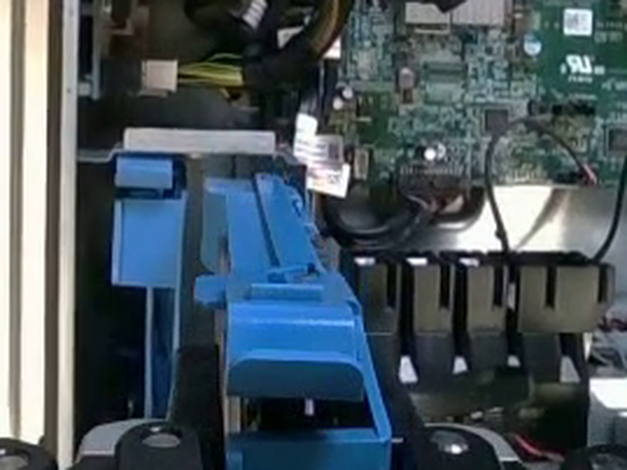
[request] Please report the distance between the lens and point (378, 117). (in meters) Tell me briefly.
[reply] From the viewpoint of this photo, point (378, 117) is 0.419 meters away.
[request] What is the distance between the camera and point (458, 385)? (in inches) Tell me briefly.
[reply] Relative to the camera, point (458, 385) sits at a depth of 14.1 inches.
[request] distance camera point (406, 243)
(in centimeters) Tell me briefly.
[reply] The z-distance from the camera to point (406, 243) is 43.3 centimeters.
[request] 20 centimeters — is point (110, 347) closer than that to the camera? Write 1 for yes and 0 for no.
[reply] 0
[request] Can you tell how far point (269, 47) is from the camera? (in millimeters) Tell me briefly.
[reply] In this image, the depth of point (269, 47) is roughly 399 millimeters.
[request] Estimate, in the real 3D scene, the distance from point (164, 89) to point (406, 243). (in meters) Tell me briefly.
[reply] A string stretched from point (164, 89) to point (406, 243) would measure 0.158 meters.
